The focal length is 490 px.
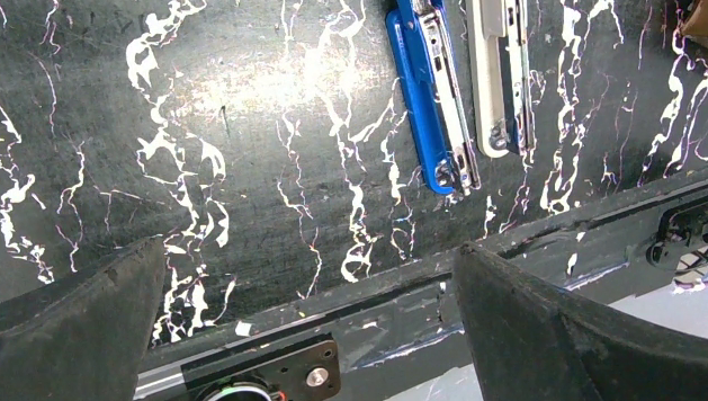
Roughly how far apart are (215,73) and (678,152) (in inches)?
19.38

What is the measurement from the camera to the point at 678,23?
45.2 centimetres

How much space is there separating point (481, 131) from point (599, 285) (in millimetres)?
295

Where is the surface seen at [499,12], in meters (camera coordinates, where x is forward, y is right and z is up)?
(0.334, 0.098, 0.127)

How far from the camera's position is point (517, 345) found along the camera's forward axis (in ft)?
0.35

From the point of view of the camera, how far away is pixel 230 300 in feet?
1.20

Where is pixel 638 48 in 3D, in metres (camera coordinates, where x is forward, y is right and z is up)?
(0.443, 0.249, 0.133)

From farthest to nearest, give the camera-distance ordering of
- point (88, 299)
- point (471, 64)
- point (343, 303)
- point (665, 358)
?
1. point (343, 303)
2. point (471, 64)
3. point (88, 299)
4. point (665, 358)

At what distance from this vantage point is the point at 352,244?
0.39 meters

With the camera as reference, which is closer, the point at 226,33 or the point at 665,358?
the point at 665,358

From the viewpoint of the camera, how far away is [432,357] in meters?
0.50

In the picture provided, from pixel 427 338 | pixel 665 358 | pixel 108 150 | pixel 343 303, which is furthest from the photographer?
pixel 427 338

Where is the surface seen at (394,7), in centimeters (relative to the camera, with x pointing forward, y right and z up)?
(32.3, 2.6, 12.8)

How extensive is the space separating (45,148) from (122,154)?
1.64 inches

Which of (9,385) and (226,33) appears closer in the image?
(9,385)

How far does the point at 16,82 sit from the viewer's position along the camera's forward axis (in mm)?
244

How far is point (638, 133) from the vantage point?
494 mm

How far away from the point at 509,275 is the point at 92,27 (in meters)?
0.25

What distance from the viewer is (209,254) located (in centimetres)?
34.0

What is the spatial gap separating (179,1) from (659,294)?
2.165 ft

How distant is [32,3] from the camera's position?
0.764 feet

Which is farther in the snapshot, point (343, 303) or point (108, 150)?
point (343, 303)
